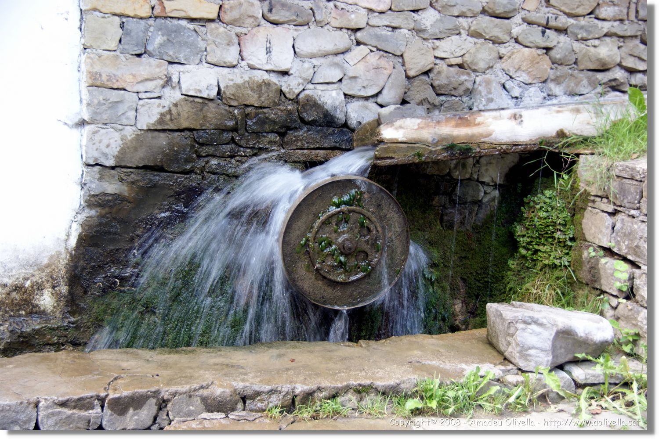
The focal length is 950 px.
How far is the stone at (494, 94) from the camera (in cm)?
449.5
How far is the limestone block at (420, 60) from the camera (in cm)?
435.4
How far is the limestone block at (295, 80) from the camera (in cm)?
490.8
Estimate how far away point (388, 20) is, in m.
5.062
